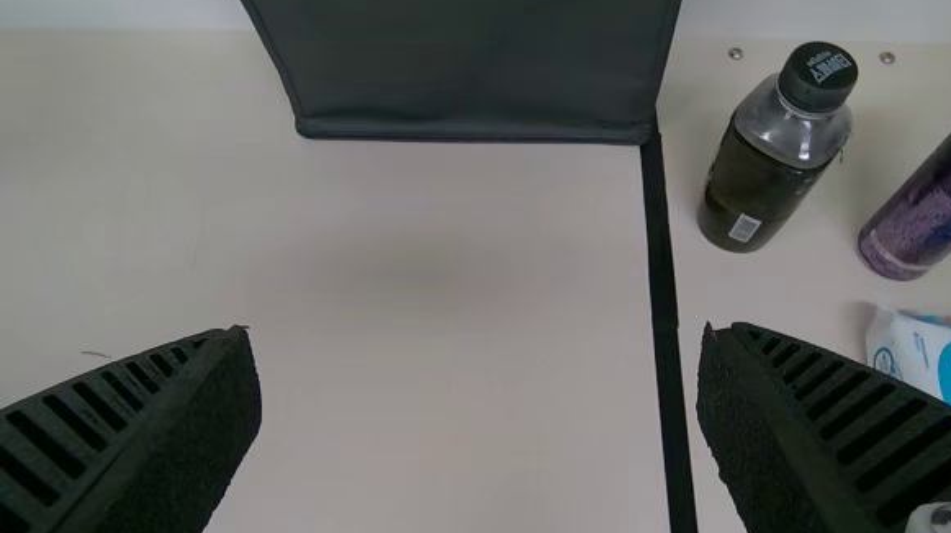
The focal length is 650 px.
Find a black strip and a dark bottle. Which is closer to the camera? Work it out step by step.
Black strip: at (657, 213), depth: about 51.7 cm
Dark bottle: at (791, 126), depth: about 38.7 cm
Depths: 38.7 < 51.7
Closer to the camera: dark bottle
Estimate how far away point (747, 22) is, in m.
0.59
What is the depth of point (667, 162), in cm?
53.9
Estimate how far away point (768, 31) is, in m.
0.60
